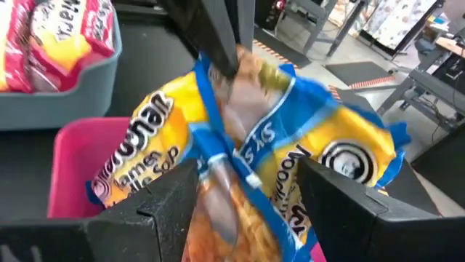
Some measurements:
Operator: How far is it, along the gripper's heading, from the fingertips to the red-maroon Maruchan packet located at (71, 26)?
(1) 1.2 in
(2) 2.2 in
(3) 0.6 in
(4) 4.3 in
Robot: (4) 4.3 in
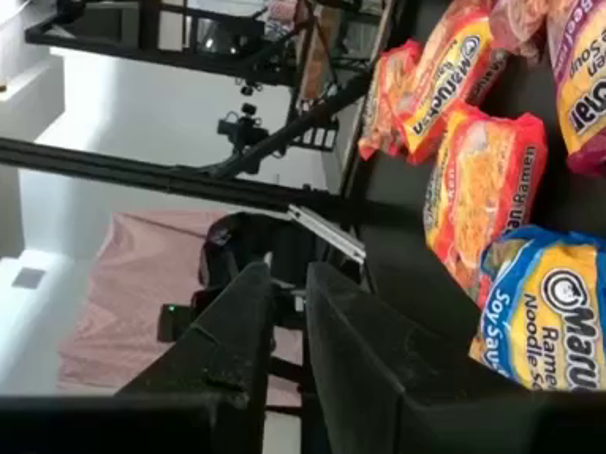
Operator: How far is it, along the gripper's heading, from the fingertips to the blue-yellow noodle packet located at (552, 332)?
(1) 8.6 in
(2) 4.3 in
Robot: (2) 4.3 in
